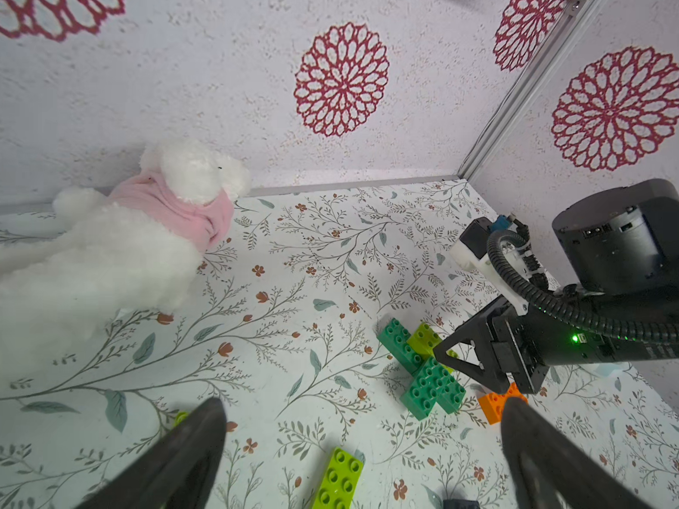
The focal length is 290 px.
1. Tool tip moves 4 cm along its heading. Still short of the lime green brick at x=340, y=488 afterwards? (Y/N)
Y
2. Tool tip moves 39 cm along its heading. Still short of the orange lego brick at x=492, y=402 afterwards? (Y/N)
N
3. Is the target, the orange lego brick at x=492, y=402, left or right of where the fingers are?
right
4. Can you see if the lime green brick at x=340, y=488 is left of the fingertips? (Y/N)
Y
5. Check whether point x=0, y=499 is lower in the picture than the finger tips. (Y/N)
Y
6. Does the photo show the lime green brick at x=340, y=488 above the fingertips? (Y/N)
N
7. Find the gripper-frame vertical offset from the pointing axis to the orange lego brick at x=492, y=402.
25.6 cm down
